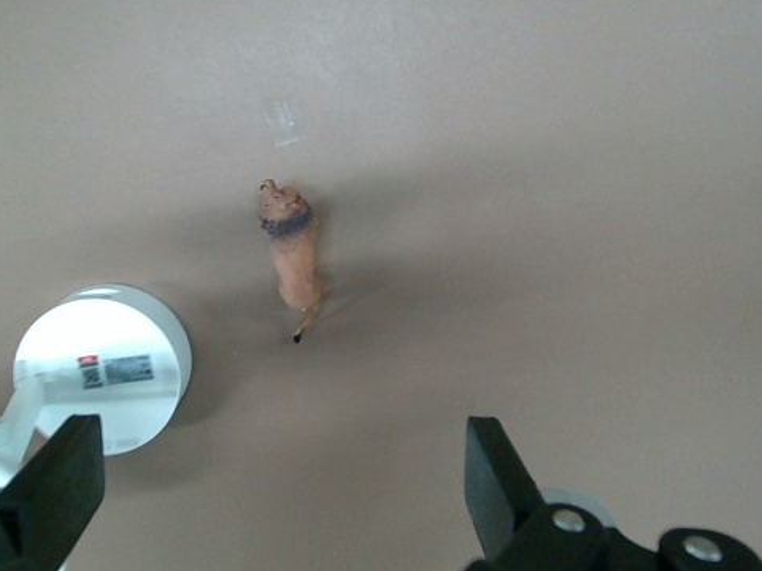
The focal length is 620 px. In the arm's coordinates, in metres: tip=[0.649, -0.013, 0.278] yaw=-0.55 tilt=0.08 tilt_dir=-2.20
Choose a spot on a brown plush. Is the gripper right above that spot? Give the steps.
Brown plush: pixel (291, 222)
Going straight down, the gripper lands at: (311, 234)
Offset right in the image ≈ -0.012 m
Offset up in the image ≈ 0.012 m
Image right, in the arm's axes = (cos(yaw), sin(yaw)) = (cos(-0.55), sin(-0.55)) = (0.853, -0.523)
Image up, in the arm's axes = (-sin(yaw), cos(yaw)) = (0.523, 0.853)
Move = offset right × image right + offset up × image up = -0.012 × (0.853, -0.523) + 0.012 × (0.523, 0.853) = (-0.004, 0.017) m
Target = tip + move = (0.649, -0.013) + (-0.004, 0.017) = (0.645, 0.004) m
Length of the move = √((-0.004)² + 0.017²) = 0.017 m
Lined up (within 0.02 m)? 0.017 < 0.02, so yes
